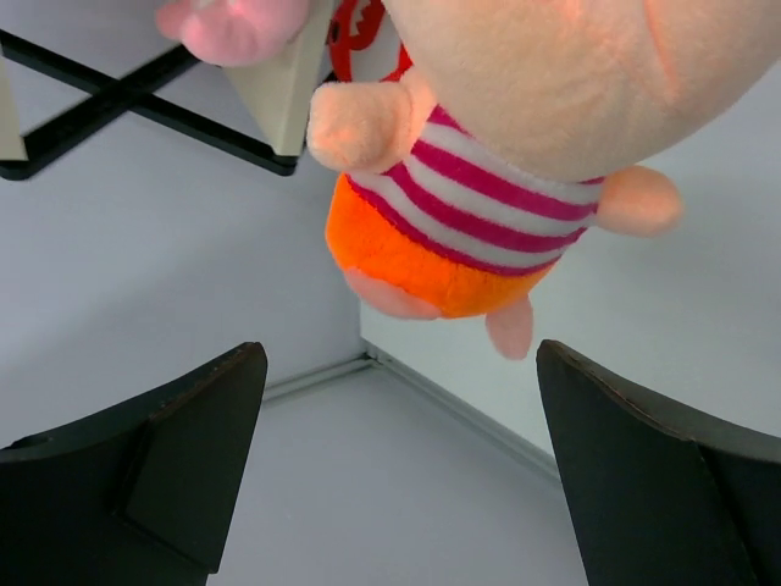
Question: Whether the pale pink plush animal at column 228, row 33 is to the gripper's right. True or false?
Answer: False

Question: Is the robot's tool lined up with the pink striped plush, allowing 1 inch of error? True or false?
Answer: False

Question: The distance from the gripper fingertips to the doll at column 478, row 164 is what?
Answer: Around 2.5 inches

